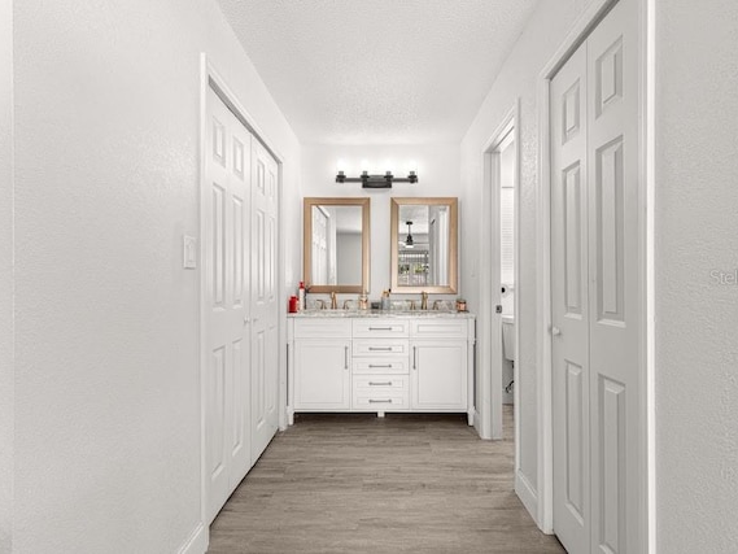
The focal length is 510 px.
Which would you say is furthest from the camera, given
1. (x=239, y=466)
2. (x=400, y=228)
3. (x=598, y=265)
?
(x=400, y=228)

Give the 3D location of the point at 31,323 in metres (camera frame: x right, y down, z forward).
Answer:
(-0.72, 0.10, 1.10)

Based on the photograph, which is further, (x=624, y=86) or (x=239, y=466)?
(x=239, y=466)

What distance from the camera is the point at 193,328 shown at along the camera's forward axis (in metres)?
2.05

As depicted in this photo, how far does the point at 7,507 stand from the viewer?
1.04 metres

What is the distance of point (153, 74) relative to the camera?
1.70 m

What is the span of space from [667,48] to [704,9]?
15 centimetres

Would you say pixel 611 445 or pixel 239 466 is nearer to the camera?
pixel 611 445

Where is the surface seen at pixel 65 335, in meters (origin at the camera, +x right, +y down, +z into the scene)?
(-0.72, 0.14, 1.22)

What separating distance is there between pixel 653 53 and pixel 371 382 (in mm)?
3176

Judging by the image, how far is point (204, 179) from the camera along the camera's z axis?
85.0 inches

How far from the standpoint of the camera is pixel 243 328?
9.45 ft

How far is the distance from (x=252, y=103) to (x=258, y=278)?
3.46 ft

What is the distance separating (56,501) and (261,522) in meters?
1.35

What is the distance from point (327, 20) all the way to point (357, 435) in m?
2.71

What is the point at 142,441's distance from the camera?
1.60 metres

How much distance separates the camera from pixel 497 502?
255cm

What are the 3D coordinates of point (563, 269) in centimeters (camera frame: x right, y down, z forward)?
(81, -3, 210)

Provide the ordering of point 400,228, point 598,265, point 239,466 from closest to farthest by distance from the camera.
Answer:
point 598,265 → point 239,466 → point 400,228

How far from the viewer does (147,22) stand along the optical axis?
1.65m

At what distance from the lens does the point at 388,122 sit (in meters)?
4.00

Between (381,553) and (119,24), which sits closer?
(119,24)

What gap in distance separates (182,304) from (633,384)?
61.8 inches
